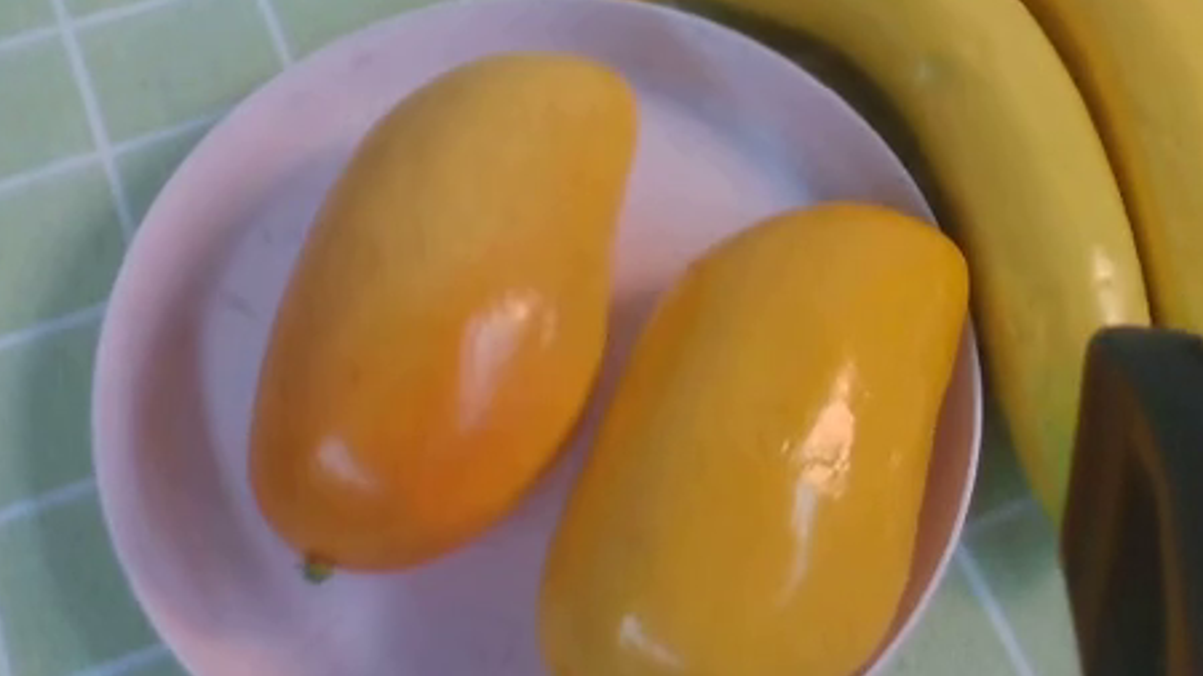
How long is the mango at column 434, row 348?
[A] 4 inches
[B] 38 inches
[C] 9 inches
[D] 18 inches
[A]
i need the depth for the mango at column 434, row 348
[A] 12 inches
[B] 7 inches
[A]
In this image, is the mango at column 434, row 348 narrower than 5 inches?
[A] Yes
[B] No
[A]
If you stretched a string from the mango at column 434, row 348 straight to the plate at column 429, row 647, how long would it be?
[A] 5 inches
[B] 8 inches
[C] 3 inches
[C]
